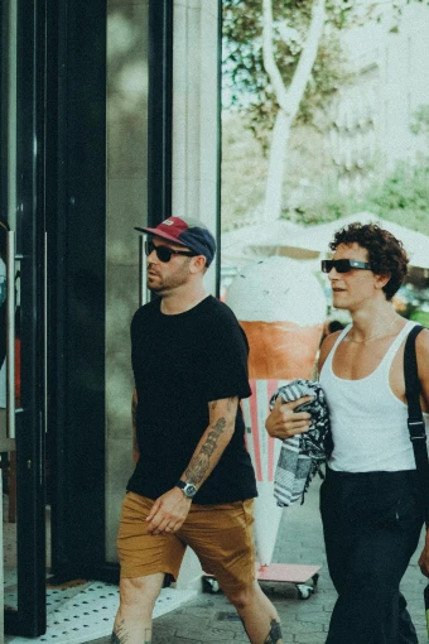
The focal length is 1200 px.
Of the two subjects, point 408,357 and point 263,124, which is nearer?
point 408,357

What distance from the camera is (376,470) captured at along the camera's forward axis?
3.63 meters

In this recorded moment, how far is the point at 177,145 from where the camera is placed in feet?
21.4

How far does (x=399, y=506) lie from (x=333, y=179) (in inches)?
2169

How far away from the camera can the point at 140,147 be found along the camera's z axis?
6.64 m

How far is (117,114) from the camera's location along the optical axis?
671 cm

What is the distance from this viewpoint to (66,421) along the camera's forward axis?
6.80 meters

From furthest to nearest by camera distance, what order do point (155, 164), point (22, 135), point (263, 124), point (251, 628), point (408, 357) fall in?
point (263, 124) → point (155, 164) → point (22, 135) → point (251, 628) → point (408, 357)

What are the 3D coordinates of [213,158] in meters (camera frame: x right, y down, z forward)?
(0.00, -0.91, 6.75)

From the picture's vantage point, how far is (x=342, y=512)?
3669mm

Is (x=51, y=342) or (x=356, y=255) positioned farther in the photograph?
(x=51, y=342)

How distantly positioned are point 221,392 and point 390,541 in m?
0.81

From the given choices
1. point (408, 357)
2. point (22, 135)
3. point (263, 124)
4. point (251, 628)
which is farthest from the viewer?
point (263, 124)

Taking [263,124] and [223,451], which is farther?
[263,124]

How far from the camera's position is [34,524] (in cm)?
537

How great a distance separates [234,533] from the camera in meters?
4.21

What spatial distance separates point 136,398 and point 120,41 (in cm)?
304

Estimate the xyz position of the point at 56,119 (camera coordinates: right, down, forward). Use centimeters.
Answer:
(-89, -114, 685)

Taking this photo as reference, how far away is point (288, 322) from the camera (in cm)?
639

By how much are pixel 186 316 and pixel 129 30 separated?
119 inches

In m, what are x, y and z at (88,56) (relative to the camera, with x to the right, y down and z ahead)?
(-0.70, -1.49, 6.80)

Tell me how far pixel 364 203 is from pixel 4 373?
4475cm

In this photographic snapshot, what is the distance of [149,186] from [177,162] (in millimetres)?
198
